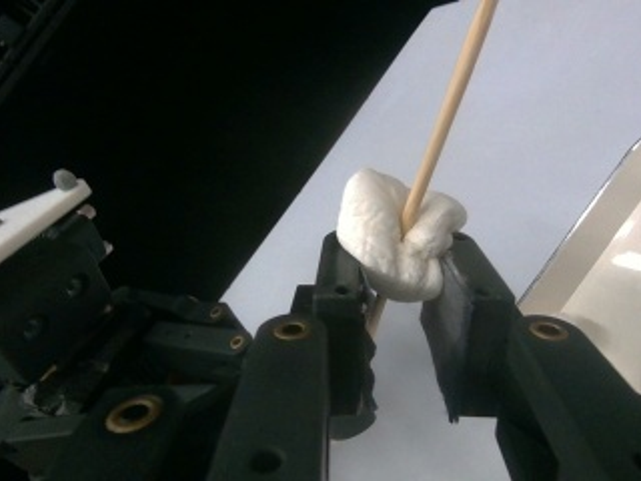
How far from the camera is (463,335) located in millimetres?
77

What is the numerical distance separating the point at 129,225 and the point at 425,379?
818 millimetres

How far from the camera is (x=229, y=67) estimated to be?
87.8cm

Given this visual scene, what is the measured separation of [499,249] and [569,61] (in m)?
0.14

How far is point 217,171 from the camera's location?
0.92m

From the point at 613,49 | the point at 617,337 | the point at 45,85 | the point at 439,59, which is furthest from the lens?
the point at 45,85

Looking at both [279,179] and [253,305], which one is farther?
[279,179]

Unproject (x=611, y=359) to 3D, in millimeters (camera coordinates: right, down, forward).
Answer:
(116, 47, 164)

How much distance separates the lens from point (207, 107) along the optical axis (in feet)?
2.90

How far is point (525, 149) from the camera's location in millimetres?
261

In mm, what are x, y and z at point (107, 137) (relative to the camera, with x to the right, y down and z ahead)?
(-403, -196, 855)

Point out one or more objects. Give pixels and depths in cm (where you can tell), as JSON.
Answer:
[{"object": "soft white marshmallow", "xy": [395, 241], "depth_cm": 9.3}, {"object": "skewer", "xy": [443, 121]}]

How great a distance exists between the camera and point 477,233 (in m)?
0.26

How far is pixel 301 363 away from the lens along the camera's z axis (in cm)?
6.3

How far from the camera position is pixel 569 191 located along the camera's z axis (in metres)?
0.22

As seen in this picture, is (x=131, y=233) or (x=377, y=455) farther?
(x=131, y=233)

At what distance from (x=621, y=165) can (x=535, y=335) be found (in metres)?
0.16

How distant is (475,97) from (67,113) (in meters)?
0.78
